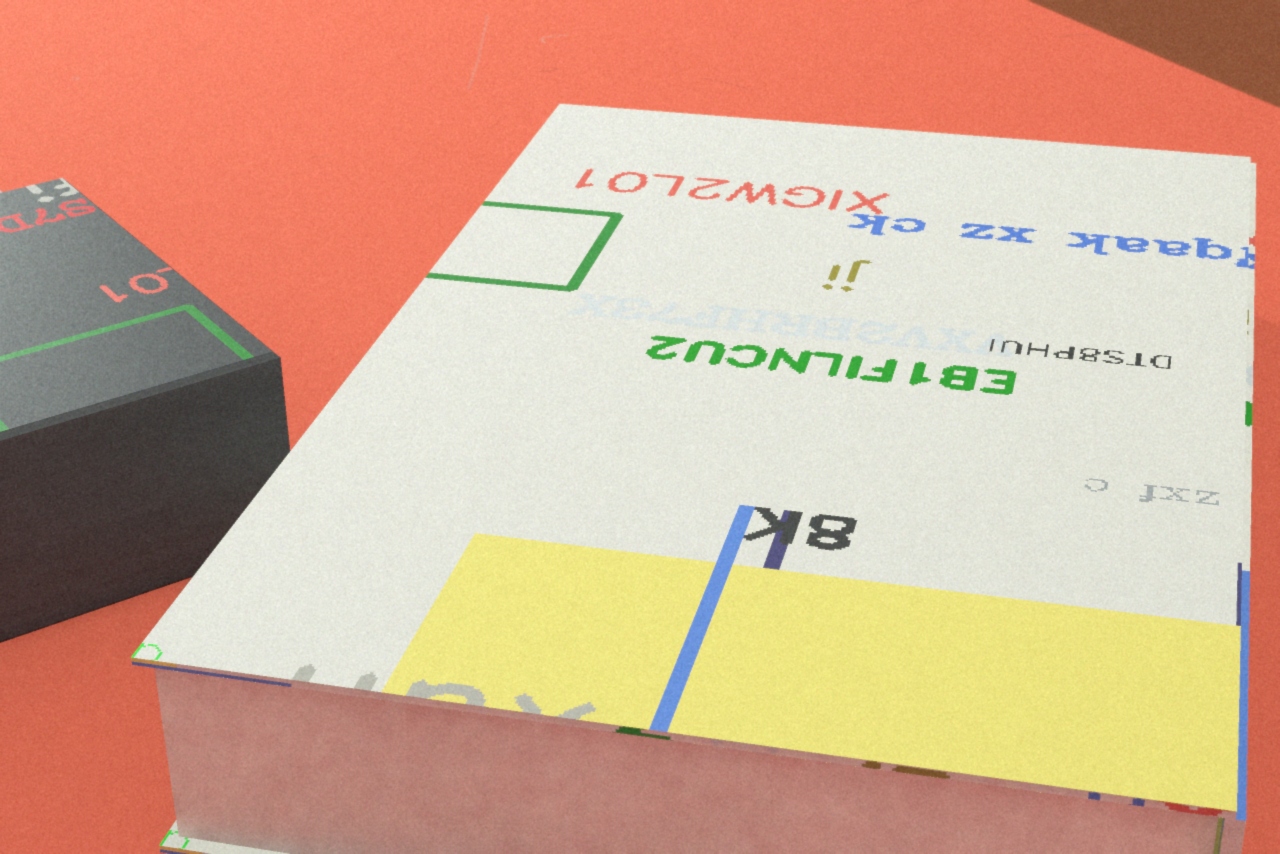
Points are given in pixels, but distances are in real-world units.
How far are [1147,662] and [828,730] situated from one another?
1.45 inches

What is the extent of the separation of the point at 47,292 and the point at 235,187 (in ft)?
0.38

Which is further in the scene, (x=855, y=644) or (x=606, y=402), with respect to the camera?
(x=606, y=402)

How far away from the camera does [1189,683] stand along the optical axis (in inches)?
9.21

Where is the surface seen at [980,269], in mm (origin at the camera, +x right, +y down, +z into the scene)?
(50, -23, 324)

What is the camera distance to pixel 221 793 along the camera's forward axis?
0.819ft

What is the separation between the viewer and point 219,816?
251 mm

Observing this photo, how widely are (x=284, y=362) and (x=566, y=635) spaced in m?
0.13

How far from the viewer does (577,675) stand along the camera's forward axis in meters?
0.24

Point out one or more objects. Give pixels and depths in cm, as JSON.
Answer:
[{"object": "book", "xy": [758, 517], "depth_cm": 26.4}]

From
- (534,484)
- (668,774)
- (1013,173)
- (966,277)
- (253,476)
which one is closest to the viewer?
(668,774)

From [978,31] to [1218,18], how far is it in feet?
7.53

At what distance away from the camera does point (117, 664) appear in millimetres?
286

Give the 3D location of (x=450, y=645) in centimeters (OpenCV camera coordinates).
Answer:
(-2.1, 2.4, 24.2)

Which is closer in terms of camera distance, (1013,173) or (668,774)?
(668,774)

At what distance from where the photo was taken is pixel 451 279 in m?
0.32

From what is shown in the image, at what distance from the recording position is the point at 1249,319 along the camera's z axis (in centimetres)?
31.1

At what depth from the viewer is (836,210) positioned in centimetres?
34.4
